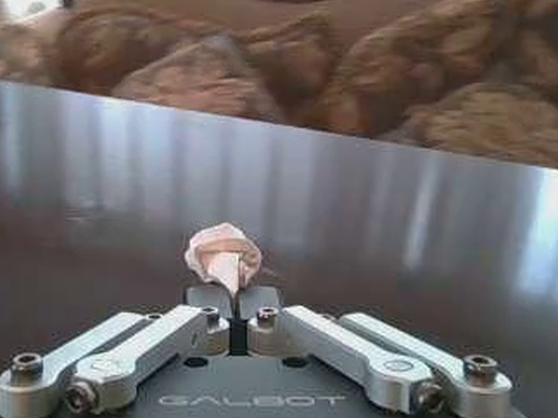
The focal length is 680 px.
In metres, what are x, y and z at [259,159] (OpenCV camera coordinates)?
(-0.016, -0.040, 0.543)

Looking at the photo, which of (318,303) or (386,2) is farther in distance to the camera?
(386,2)

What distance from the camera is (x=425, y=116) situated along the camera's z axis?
1.419m

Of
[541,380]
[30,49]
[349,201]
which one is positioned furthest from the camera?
[30,49]

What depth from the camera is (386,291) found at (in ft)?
1.323

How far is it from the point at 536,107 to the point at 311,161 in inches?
38.29

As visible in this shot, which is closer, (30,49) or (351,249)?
(351,249)

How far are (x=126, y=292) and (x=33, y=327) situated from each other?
0.054 meters

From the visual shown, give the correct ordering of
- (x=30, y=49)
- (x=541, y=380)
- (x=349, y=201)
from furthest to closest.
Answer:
(x=30, y=49), (x=349, y=201), (x=541, y=380)

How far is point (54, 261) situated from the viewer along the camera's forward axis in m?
0.391

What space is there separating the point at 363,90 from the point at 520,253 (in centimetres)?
109.7

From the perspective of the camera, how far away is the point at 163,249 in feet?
1.362

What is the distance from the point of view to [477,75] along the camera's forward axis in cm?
145.8

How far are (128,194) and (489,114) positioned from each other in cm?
104.4

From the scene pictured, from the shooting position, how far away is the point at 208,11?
1.714m

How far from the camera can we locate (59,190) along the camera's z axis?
468 millimetres

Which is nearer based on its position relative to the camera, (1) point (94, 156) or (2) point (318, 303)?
(2) point (318, 303)

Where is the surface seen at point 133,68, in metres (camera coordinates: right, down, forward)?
(-0.357, -0.346, 1.610)

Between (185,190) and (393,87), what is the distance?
1084 millimetres

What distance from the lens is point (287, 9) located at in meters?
1.706

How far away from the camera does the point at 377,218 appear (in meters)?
0.477

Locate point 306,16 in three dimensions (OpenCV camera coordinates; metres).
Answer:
(0.066, -0.472, 1.636)

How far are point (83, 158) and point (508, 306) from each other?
1.041ft
